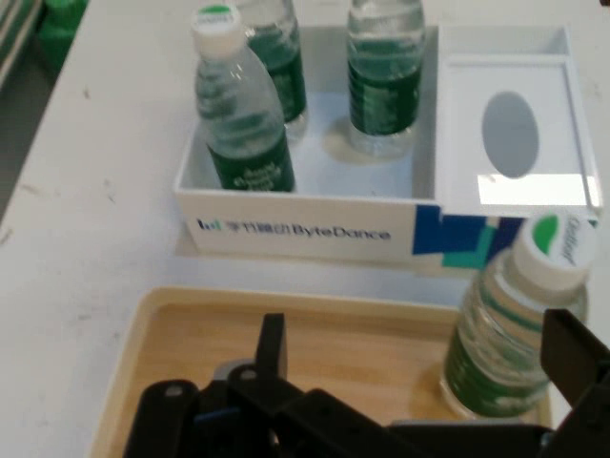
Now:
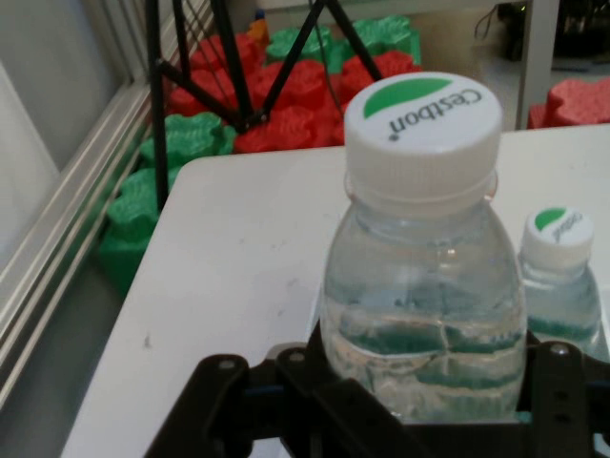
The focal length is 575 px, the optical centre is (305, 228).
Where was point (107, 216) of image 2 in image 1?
[44, 2]
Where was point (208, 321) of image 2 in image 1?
[140, 78]
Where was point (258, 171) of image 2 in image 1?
out of view
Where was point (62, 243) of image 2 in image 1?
[5, 24]
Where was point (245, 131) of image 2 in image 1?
out of view
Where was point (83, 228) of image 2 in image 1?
[23, 13]
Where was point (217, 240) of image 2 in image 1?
[147, 16]
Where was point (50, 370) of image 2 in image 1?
[6, 150]
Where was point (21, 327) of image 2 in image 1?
out of view
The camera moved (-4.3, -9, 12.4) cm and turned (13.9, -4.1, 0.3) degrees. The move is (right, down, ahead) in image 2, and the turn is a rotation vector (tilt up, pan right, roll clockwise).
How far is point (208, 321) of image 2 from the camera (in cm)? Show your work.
In image 1: (140, 78)
Lens distortion: small
Without the rotation = (140, 78) rotated by (-13.9, 4.1, -0.3) degrees = (188, 223)
Disparity in y = 223 - 321 = -98 px
Pixels from centre = 223 - 228 = -5 px
Depth = (focal length * move down - pixels from centre * move ahead) / disparity = (575 * (-9) - (-5) * 12.4) / (-98) = (-5175 - (-62)) / (-98) = -5113 / (-98) = 52.2 cm
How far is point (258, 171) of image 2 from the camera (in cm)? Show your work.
In image 1: out of view, so can't triangulate
Depth ~ 69.4 cm
